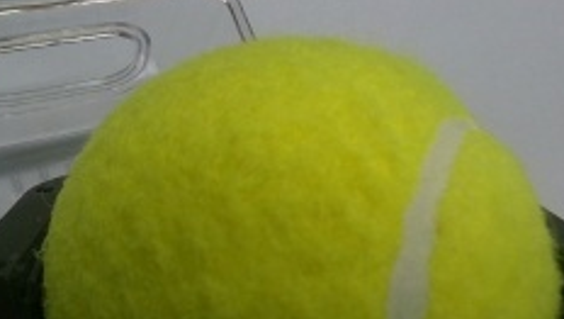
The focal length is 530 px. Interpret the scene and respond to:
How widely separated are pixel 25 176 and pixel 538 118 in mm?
252

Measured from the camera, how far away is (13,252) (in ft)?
0.232

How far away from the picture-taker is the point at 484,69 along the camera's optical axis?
29.6 cm

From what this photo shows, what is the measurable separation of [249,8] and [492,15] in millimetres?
142

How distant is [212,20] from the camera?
0.166m

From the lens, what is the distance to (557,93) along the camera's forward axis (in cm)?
30.6

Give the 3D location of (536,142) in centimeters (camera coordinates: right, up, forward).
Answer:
(12.6, 0.8, 28.5)

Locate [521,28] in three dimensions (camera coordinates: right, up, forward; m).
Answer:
(0.131, 0.072, 0.320)

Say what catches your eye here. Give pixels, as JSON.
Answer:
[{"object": "ball", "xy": [300, 276]}]

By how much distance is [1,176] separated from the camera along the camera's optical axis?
18.8 cm

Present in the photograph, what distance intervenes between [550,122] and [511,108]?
23 mm

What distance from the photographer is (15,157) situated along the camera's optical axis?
0.192 m

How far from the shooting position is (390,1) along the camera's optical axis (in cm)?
29.4

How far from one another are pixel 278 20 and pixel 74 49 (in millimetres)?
99

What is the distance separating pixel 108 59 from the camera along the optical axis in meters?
0.217
